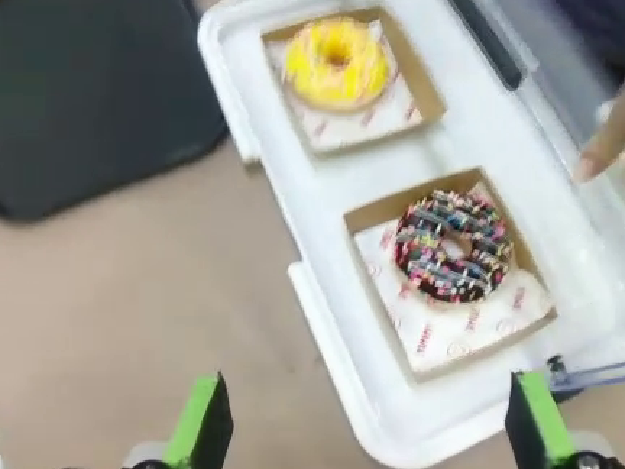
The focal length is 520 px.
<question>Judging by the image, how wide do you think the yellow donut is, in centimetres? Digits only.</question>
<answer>9.3</answer>
